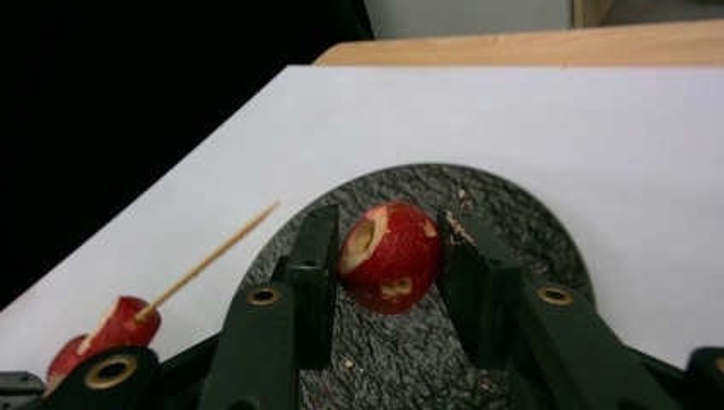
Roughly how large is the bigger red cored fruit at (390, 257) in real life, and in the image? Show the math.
Actual span ≈ 2.8 cm
Endpoints: (360, 303), (422, 211)
Apparent span = √((422 − 360)² + (303 − 211)²) = 111 px
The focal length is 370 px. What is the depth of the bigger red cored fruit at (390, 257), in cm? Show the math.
Depth = focal length × actual span / apparent span = 370 × 2.8 / 111 = 9.3 cm
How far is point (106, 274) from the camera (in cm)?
39.4
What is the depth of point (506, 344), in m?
0.07
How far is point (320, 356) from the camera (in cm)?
7.4
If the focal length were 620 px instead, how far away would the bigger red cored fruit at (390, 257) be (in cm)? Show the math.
Depth = focal length × actual span / apparent span = 620 × 2.8 / 111 = 15.6 cm
